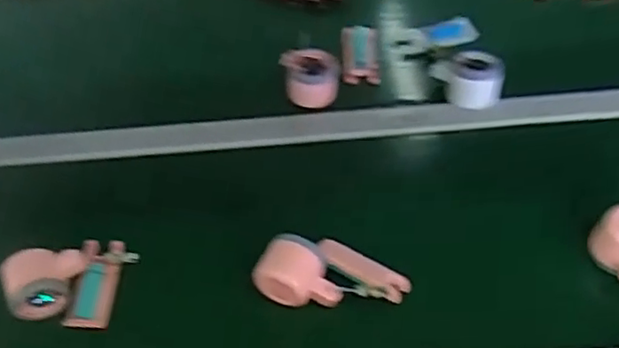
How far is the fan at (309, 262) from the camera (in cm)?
65.1
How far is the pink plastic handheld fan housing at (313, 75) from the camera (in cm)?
81.7
